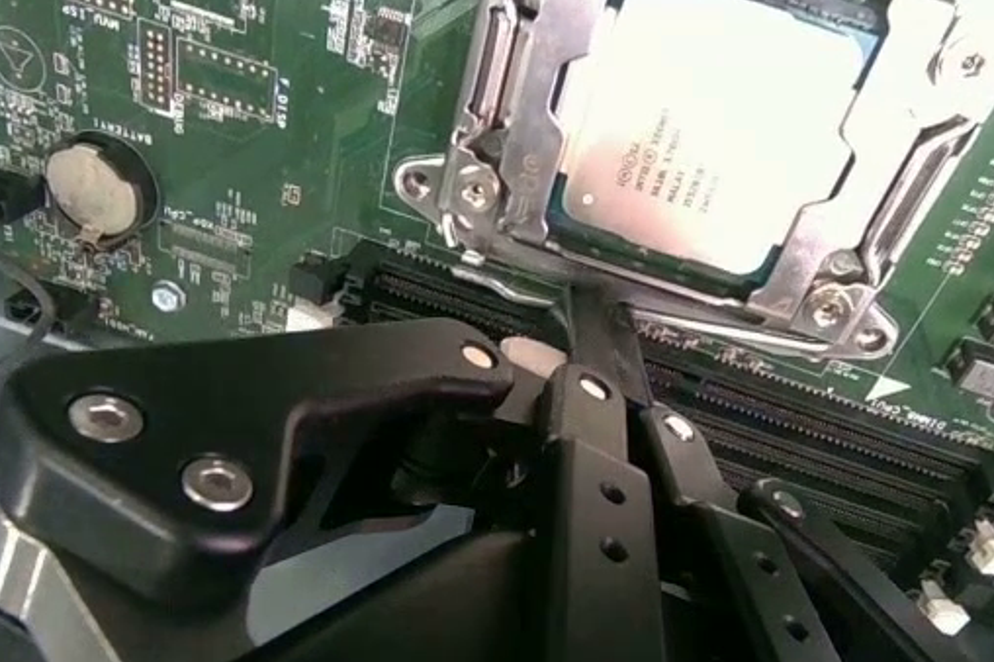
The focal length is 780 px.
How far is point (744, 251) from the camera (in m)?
0.141
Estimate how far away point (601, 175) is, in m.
0.138
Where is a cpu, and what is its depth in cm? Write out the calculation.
Pixel: (713, 116)
Edges: (582, 85), (842, 172)
Apparent span = √((842 − 582)² + (172 − 85)²) = 274 px
Real span ≈ 4.7 cm
Depth = focal length × real span ÷ apparent span = 780 × 4.7 ÷ 274 = 13.4 cm
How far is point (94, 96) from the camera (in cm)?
15.6
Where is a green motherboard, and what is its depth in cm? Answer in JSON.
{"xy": [222, 49], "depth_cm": 14.6}
